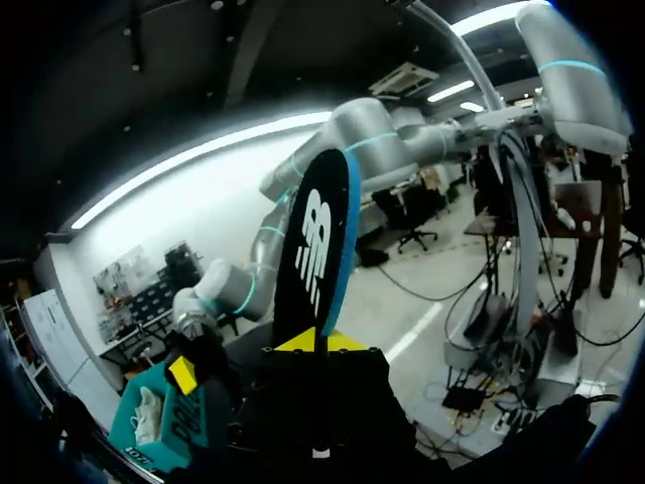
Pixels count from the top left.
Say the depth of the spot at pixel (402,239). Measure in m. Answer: 3.05
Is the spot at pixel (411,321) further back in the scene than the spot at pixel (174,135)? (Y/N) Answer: N
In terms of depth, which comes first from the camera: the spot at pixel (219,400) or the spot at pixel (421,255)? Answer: spot at pixel (219,400)
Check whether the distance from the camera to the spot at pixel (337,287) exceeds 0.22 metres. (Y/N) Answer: N
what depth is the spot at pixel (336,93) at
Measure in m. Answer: 3.31
